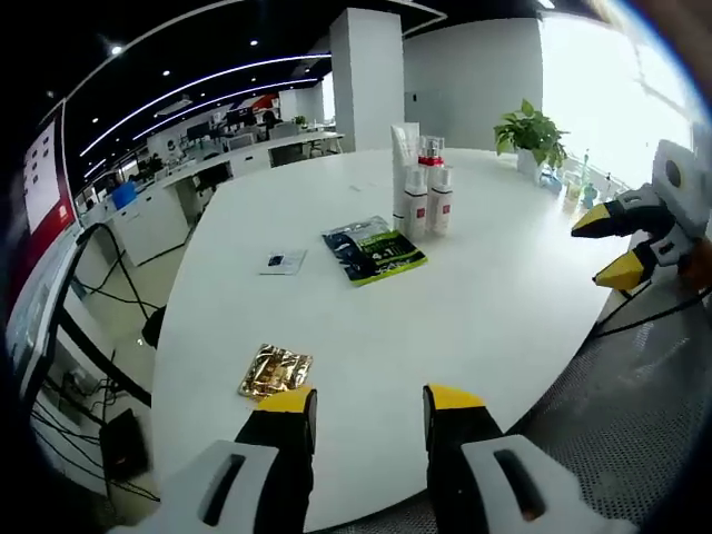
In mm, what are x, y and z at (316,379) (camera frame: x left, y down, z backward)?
(46, 92, -202)

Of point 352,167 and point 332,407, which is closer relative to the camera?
point 332,407

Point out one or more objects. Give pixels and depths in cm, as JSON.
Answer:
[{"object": "crinkled gold foil packet", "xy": [274, 369], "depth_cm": 20.7}, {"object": "taller white tube", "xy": [402, 156], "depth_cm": 30.3}, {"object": "flat dark-and-green printed sachet pack", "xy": [373, 251], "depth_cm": 34.8}, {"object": "small pale card", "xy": [284, 263], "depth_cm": 34.5}]

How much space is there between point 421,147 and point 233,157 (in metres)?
2.271

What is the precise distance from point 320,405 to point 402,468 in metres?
0.089

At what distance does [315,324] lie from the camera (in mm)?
254

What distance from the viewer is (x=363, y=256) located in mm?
342

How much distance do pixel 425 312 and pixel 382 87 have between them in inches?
115.43

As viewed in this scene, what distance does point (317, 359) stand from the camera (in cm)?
21.9

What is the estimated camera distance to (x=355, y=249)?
1.161 ft

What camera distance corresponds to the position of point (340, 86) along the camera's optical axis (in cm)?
209.5

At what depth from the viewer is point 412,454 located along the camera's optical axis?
0.479ft

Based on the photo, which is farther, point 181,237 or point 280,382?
point 181,237

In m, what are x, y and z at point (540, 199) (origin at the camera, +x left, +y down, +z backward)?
(-0.566, -0.264, -0.577)

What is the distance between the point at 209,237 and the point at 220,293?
235 mm

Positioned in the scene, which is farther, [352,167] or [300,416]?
[352,167]

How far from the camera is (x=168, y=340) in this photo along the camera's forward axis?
0.227 m

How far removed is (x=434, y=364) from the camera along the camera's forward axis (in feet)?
0.687
